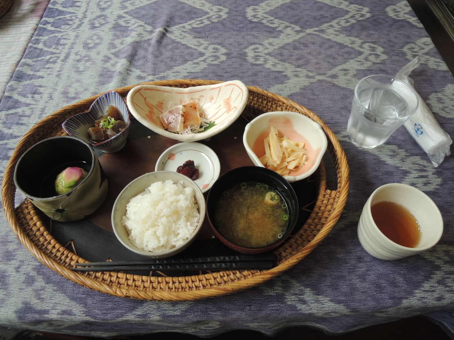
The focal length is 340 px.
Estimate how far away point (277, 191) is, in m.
0.393
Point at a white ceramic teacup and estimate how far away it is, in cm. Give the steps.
Location: (411, 205)
Edges: (359, 238), (437, 207)
Apparent span = √((437 − 359)² + (238 − 207)²) = 84 px
Real span ≈ 8.8 cm
Distance from the camera = focal length × real span / apparent span = 340 × 8.8 / 84 = 35.6 cm
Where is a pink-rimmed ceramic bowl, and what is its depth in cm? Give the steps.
Location: (205, 97)
Edges: (129, 107), (245, 104)
Apparent span = √((245 − 129)² + (107 − 104)²) = 116 px
Real span ≈ 15.7 cm
Distance from the camera = focal length × real span / apparent span = 340 × 15.7 / 116 = 46.0 cm
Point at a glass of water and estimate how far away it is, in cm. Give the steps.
Location: (380, 110)
Edges: (353, 143), (401, 80)
Apparent span = √((401 − 353)² + (143 − 80)²) = 79 px
Real span ≈ 10.7 cm
Distance from the camera = focal length × real span / apparent span = 340 × 10.7 / 79 = 46.1 cm
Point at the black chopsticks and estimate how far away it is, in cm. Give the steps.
Location: (185, 264)
Edges: (72, 268), (274, 260)
Apparent span = √((274 − 72)² + (268 − 260)²) = 202 px
Real span ≈ 21.1 cm
Distance from the camera = focal length × real span / apparent span = 340 × 21.1 / 202 = 35.5 cm
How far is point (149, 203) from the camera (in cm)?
36.1
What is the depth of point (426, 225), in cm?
35.5
